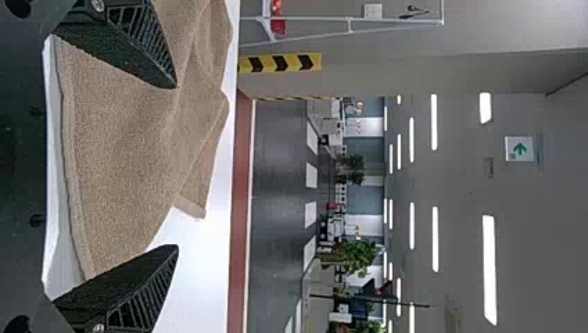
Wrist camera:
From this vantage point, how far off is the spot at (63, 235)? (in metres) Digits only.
0.25
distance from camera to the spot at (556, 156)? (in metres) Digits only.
2.49
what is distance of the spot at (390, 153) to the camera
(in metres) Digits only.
8.41
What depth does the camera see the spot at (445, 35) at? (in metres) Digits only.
2.00
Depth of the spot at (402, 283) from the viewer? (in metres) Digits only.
8.12
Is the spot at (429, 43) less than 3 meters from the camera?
yep
